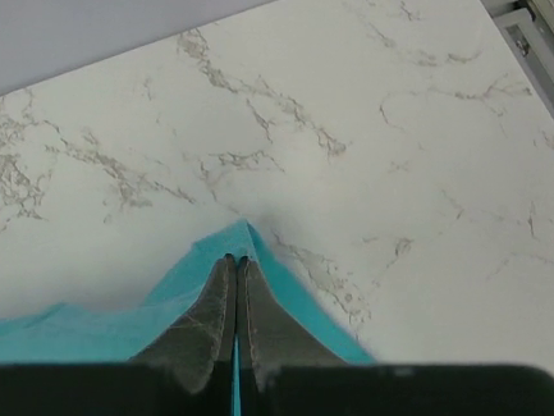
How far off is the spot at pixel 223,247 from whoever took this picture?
11.7 inches
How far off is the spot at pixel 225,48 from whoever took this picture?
13.8 inches
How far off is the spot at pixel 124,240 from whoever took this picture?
12.1 inches
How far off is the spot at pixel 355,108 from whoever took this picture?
12.8 inches
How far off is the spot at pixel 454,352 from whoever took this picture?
10.5 inches
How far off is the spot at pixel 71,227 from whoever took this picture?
12.4 inches
